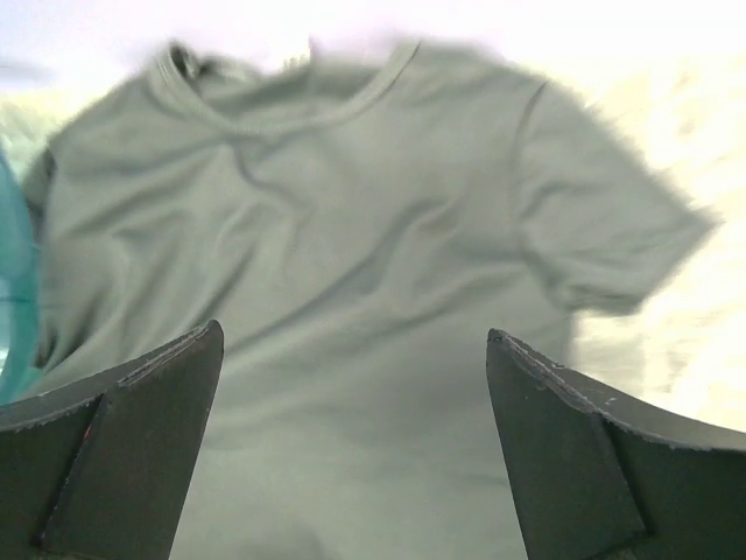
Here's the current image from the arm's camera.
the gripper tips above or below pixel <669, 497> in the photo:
above
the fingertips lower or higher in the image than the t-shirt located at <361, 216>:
lower
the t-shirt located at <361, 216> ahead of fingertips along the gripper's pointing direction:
0.169 m
